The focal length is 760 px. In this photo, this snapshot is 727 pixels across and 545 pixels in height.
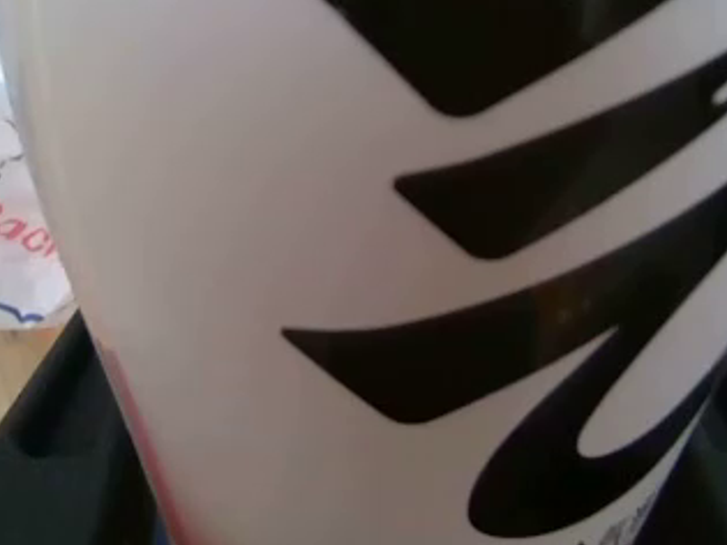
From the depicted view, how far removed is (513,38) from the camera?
4.5 centimetres

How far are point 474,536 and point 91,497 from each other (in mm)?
38

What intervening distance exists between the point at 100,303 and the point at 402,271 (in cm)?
2.7

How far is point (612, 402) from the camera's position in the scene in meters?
0.07

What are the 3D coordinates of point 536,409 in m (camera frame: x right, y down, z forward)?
(0.014, 0.011, 0.062)

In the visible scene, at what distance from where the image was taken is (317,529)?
70 mm

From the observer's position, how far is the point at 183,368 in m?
0.06

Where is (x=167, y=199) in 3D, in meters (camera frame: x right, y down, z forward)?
(-0.014, -0.005, 0.052)

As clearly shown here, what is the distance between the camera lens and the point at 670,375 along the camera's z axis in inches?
2.59

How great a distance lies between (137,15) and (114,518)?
0.170 ft

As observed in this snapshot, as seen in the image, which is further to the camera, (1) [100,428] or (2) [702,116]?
(1) [100,428]

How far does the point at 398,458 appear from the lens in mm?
64

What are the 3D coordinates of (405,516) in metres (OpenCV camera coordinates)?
(0.004, 0.022, 0.068)

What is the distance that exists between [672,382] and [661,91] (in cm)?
2.8

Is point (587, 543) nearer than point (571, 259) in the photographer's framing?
No

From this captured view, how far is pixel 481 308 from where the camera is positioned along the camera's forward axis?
55mm

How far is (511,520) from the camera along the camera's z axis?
7.0 cm

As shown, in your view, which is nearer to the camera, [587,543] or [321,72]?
[321,72]

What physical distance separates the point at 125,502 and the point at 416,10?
0.06 metres

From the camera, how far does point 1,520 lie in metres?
0.07
